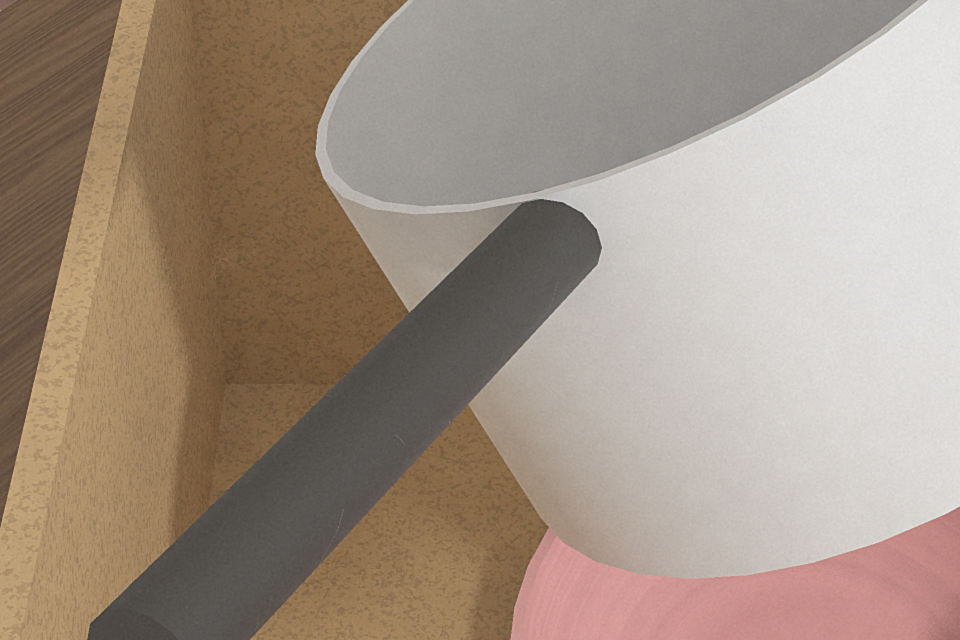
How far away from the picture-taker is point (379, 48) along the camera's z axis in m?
0.68

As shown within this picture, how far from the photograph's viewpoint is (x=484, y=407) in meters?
0.62

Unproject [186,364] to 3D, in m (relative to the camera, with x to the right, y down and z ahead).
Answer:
(-0.099, 0.015, 0.836)

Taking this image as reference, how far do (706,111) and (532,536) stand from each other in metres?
0.21

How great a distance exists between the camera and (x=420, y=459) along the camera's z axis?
0.92m

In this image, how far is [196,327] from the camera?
0.86 m

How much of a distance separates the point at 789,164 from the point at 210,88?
1.208ft

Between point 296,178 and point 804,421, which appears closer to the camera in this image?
point 804,421

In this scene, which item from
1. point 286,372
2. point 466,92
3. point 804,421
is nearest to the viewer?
point 804,421

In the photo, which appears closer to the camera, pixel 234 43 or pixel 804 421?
pixel 804 421

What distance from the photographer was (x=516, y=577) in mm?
872

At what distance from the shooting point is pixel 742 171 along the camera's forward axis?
0.54 metres

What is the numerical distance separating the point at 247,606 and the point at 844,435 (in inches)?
7.40

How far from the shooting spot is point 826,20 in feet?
2.37

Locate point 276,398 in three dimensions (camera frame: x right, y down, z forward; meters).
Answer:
(-0.077, 0.030, 0.944)

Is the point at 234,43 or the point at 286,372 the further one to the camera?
the point at 286,372

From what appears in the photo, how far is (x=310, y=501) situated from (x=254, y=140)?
1.448 ft

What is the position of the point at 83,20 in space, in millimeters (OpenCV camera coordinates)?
(-183, -138, 1151)

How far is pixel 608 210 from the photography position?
1.781ft

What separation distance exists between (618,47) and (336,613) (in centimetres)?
24.2

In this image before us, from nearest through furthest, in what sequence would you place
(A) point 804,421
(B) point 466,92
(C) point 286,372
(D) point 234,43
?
(A) point 804,421
(B) point 466,92
(D) point 234,43
(C) point 286,372

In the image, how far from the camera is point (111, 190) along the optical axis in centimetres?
68.4

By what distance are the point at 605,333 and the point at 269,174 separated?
343 mm
